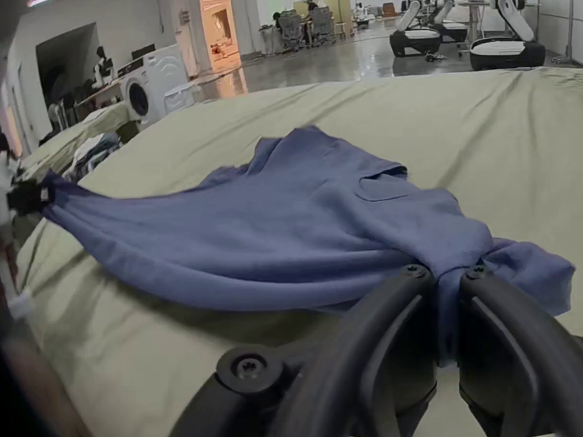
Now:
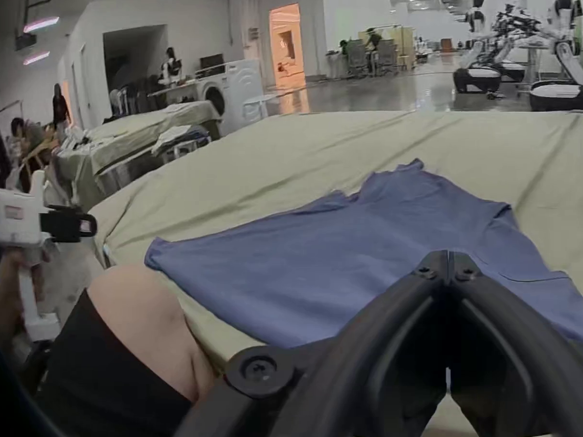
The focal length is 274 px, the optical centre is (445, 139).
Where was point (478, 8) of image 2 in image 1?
out of view
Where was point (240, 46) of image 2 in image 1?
[172, 33]
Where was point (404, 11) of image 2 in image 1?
out of view
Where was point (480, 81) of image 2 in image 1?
[418, 43]
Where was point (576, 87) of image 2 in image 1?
[520, 44]
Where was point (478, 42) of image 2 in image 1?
[414, 2]
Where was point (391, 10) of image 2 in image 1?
out of view
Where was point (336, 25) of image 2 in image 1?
out of view
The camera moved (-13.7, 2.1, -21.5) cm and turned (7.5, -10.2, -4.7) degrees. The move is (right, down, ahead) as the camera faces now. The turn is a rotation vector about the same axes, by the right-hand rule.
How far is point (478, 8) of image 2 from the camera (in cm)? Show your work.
In image 1: out of view, so can't triangulate
Depth by eye ≈ 385.5 cm
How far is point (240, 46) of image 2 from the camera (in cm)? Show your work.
In image 1: (172, 33)
Lens distortion: too large to triangulate
Depth by eye ≈ 618.6 cm
